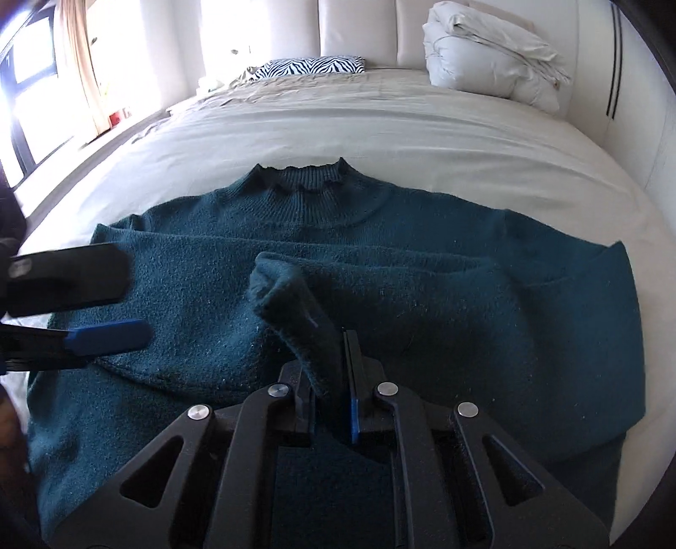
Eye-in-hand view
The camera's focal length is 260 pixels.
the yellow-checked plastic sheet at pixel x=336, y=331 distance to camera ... no yellow-checked plastic sheet visible
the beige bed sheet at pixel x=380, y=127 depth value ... 39 cm
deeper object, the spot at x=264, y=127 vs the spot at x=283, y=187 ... the spot at x=264, y=127
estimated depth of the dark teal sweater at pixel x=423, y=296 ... 16 cm
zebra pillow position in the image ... x=313, y=66
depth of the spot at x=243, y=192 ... 26 cm
